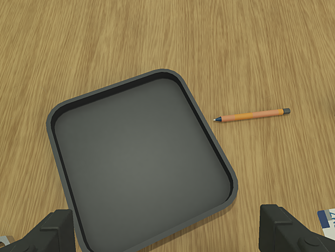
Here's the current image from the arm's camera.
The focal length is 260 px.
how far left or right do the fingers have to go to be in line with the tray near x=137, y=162 1.3 inches to the left
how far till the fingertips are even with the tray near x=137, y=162 7.7 inches
